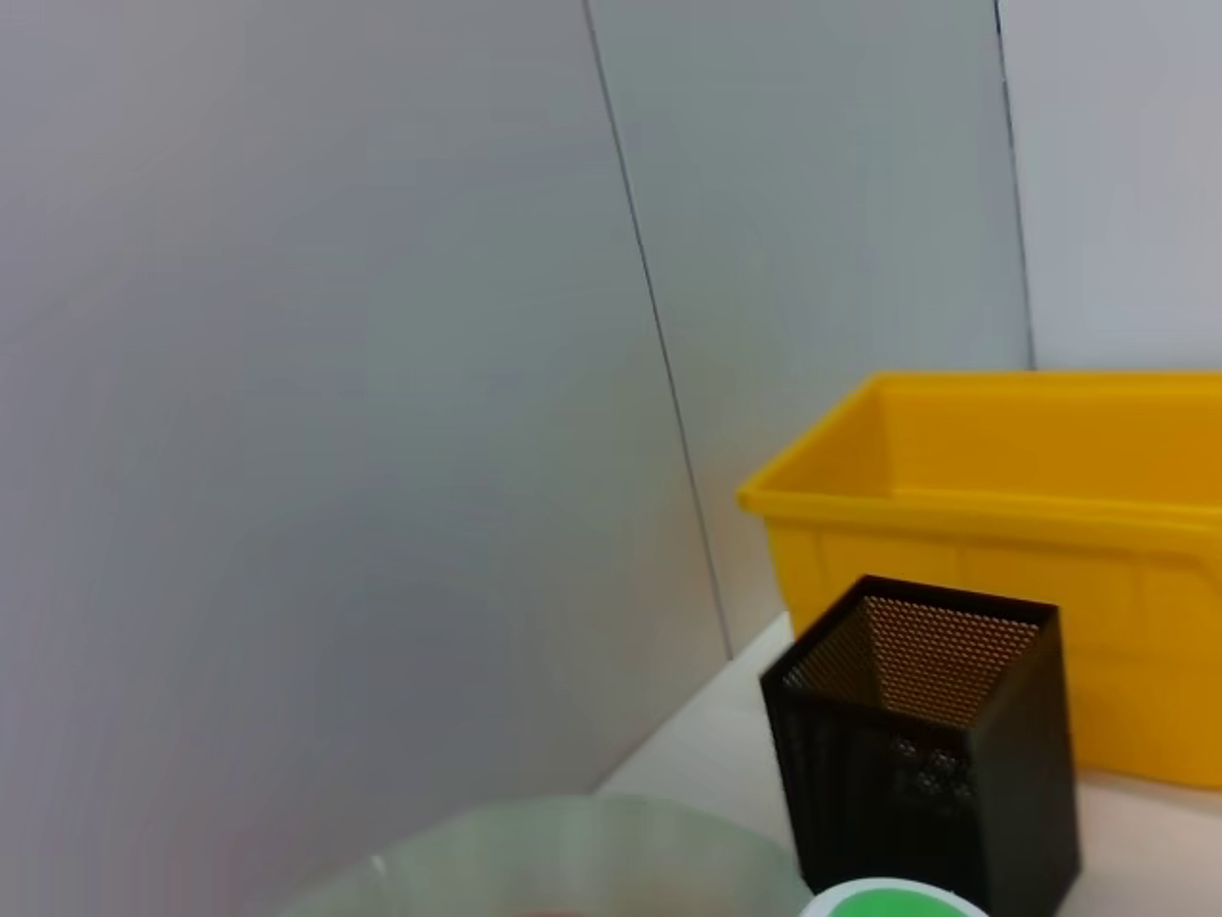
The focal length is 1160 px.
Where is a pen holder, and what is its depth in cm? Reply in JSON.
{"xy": [934, 767], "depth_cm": 34.2}
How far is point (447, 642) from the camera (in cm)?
44.8
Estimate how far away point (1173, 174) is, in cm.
75.3
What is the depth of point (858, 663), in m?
0.419
